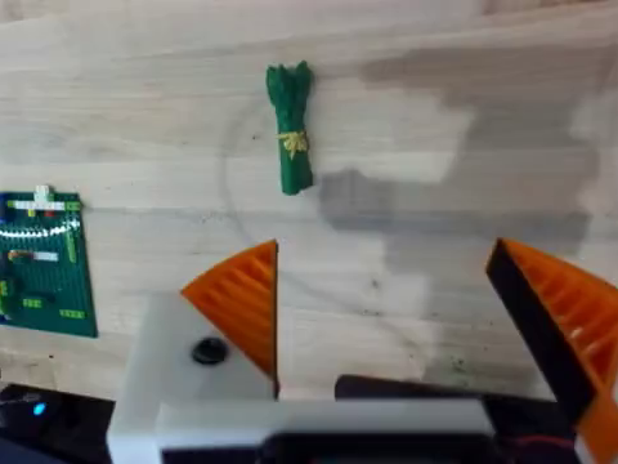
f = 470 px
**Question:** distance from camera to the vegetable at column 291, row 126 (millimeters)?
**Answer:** 370 millimeters

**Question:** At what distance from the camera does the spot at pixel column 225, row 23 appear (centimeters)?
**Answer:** 38.6 centimeters

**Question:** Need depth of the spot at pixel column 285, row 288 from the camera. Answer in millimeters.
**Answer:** 426 millimeters

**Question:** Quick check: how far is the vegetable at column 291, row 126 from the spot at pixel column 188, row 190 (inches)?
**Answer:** 4.9 inches

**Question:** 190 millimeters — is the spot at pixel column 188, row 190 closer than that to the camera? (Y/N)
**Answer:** N

